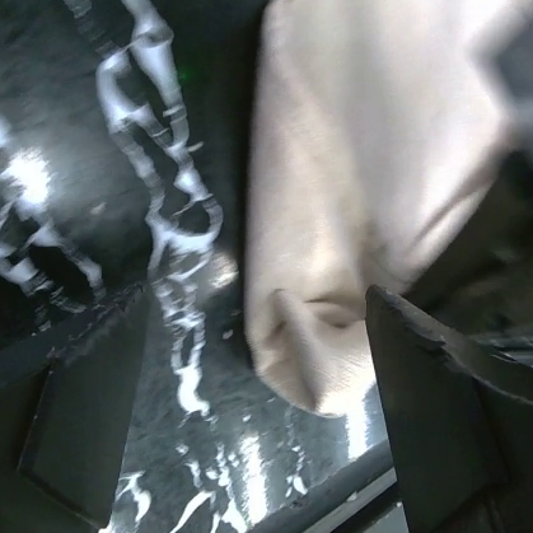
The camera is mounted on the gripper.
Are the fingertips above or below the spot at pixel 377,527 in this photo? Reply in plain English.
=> The fingertips appear above the spot at pixel 377,527 in the photo.
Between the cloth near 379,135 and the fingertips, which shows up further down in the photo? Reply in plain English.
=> In the photo, the fingertips appear further down.
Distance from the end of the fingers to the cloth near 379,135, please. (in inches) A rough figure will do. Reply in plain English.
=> Estimated at 4 inches.
